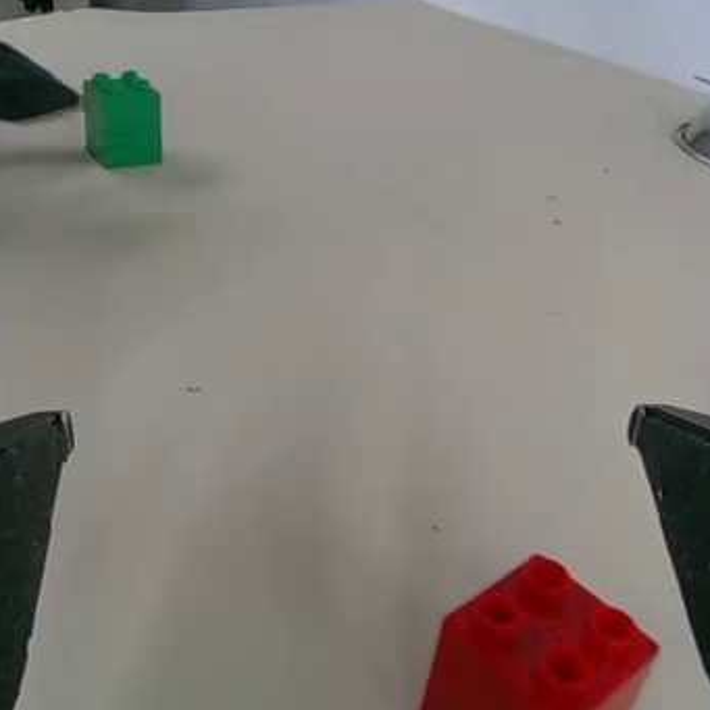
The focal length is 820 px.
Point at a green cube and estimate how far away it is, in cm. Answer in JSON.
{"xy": [123, 107], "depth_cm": 42.0}
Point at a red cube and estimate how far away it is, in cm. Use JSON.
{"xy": [540, 669], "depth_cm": 14.9}
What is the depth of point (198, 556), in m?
0.220
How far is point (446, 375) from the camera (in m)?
0.298
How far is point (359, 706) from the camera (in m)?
0.185
